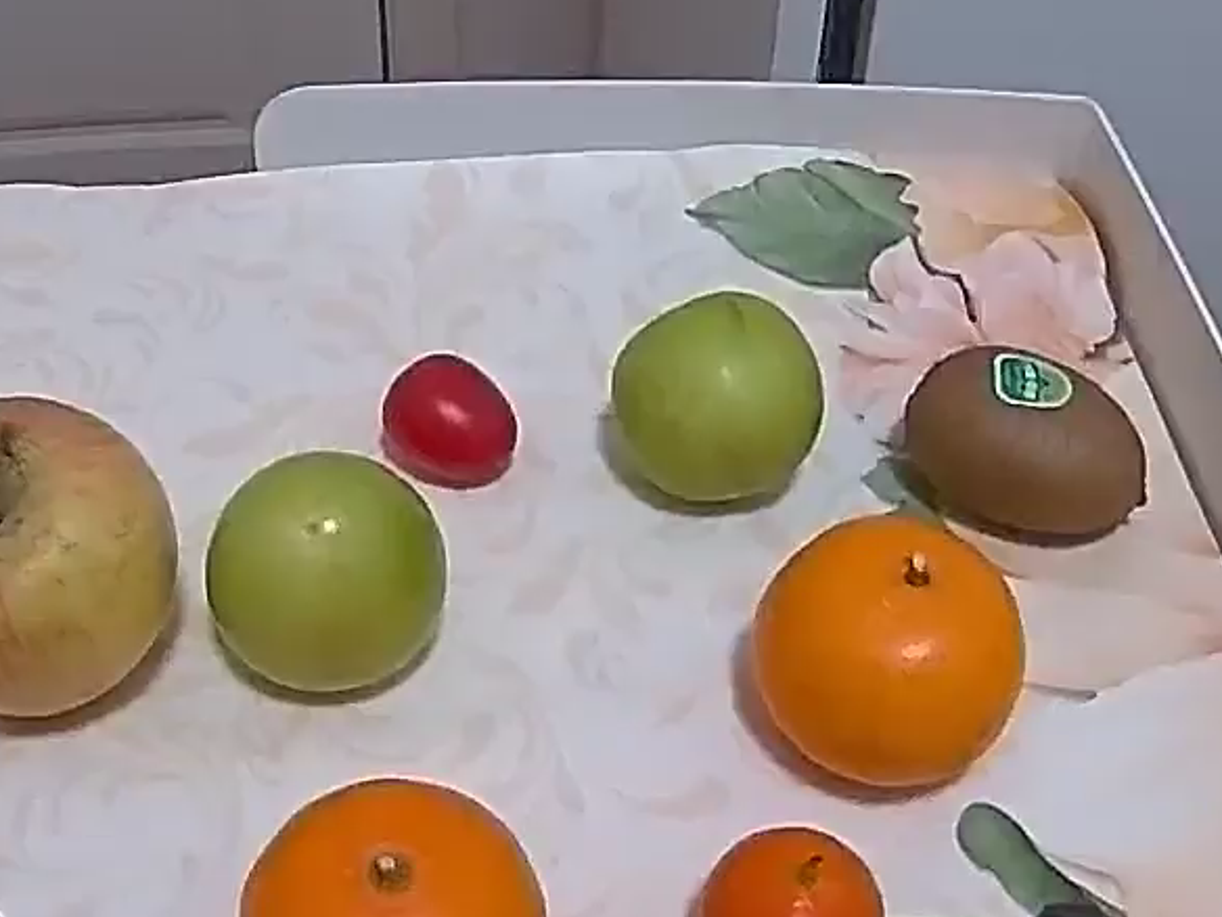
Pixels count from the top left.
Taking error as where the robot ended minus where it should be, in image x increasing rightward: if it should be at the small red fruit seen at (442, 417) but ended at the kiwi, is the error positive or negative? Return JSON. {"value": "positive"}
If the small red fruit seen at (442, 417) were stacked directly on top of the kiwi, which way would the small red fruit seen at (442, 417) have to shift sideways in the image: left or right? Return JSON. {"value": "right"}
